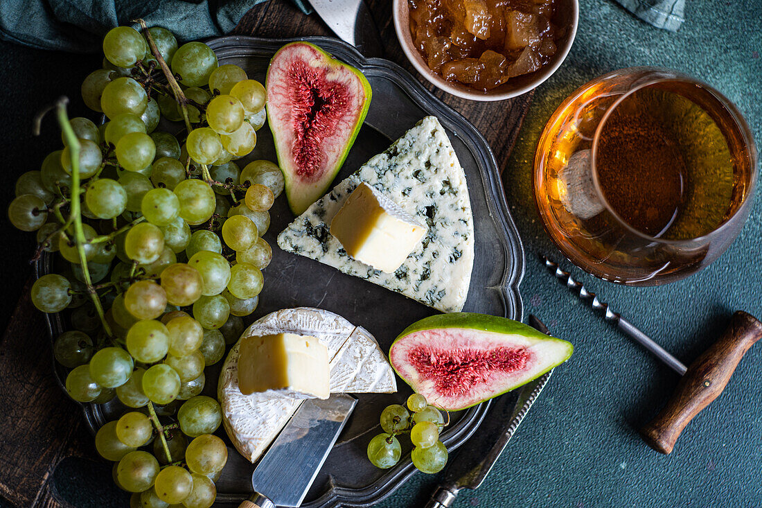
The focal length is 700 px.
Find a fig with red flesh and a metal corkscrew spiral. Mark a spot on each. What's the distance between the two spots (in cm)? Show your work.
Fig with red flesh: pixel (472, 357), depth ≈ 31.9 cm
Metal corkscrew spiral: pixel (615, 317), depth ≈ 34.5 cm
Gap across the image ≈ 7.6 cm
Depth gap = 34.5 − 31.9 = 2.6 cm
Straight-line distance = √(gap across the image² + depth gap²) = √(7.6² + 2.6²) = 8.0 cm
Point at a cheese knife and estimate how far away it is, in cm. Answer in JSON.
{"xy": [488, 439], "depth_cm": 33.1}
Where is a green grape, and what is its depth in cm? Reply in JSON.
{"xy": [195, 63], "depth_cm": 30.5}
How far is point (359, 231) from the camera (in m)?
0.307
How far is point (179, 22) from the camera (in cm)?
31.7
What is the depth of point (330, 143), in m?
0.330
